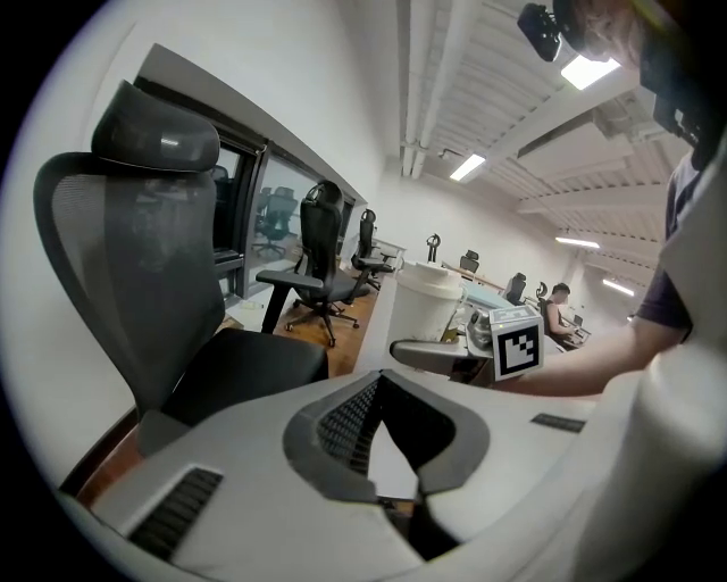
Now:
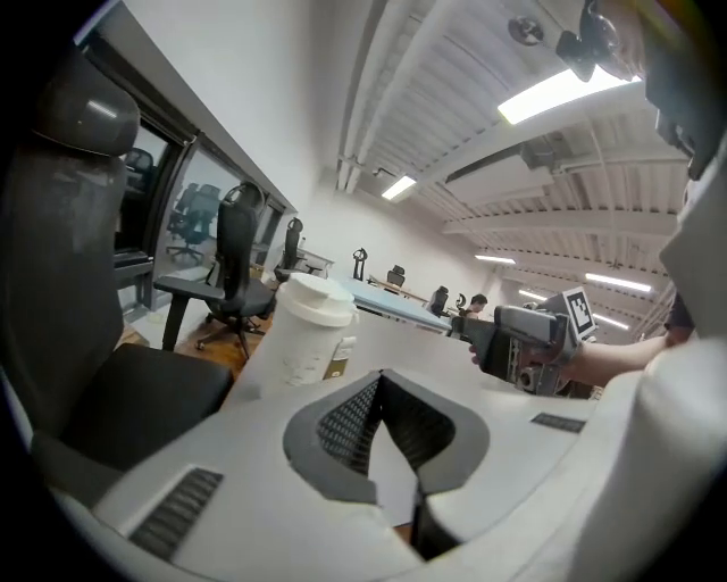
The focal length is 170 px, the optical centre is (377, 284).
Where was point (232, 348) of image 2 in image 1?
[317, 329]
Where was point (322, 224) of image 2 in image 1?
[392, 212]
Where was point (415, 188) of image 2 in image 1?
[484, 166]
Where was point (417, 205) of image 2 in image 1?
[489, 184]
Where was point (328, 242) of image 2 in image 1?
[400, 230]
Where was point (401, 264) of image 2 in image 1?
[475, 249]
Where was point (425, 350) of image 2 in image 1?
hidden
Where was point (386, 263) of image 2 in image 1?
[459, 248]
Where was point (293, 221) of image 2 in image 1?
[366, 212]
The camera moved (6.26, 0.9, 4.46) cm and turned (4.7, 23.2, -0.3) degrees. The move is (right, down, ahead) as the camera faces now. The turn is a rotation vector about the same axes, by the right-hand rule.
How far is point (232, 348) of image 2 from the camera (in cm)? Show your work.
Match in image 1: (317, 329)
Lens distortion: too large to triangulate
Depth ~ 104.7 cm
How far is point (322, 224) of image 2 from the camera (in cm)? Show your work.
Match in image 1: (392, 212)
Lens distortion: small
With the camera's turn undone = (392, 212) rotated by (-4.7, -23.2, 0.3) degrees = (322, 225)
Disparity in y = 225 - 224 = 1 px, too small to triangulate
Depth ~ 382.7 cm
